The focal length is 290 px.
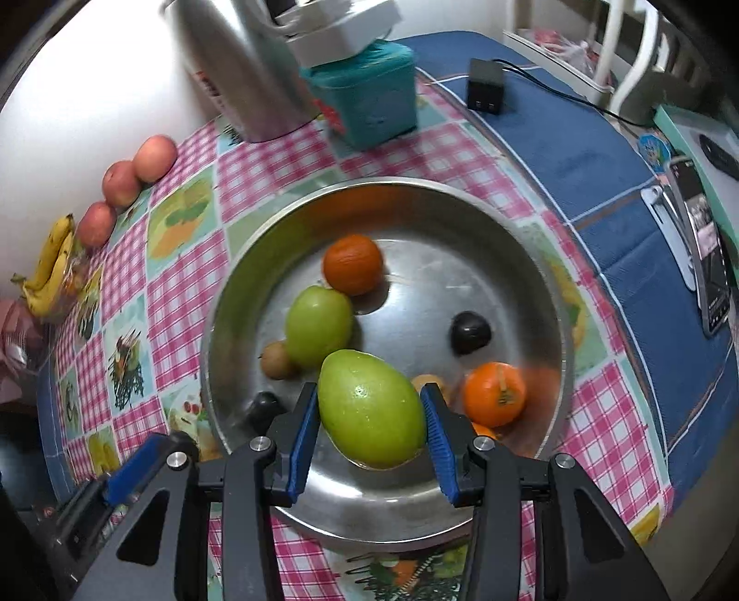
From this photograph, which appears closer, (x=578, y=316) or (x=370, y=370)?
(x=370, y=370)

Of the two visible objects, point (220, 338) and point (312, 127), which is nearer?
point (220, 338)

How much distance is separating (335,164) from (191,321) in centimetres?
19.4

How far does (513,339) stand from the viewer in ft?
0.537

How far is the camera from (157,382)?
0.218 m

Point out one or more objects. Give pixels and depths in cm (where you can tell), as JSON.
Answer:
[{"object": "thermos", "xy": [250, 79]}, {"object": "pink checked fruit-print cloth", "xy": [180, 296], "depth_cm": 23.3}, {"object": "steel bowl", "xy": [531, 259], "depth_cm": 14.5}]

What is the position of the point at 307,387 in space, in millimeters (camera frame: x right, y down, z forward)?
(-25, 29, 114)

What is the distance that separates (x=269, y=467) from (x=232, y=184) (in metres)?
0.284

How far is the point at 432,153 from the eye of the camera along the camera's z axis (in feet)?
0.704

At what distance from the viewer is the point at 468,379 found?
15.2cm

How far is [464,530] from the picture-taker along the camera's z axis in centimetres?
11.7

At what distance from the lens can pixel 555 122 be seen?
0.199 meters

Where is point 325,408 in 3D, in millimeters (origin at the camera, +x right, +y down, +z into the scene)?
(-16, 34, 102)

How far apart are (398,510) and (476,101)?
1.151 feet

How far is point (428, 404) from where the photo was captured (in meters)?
0.104

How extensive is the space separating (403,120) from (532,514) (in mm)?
322

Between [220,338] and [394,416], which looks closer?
[394,416]

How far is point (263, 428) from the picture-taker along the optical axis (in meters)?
0.169
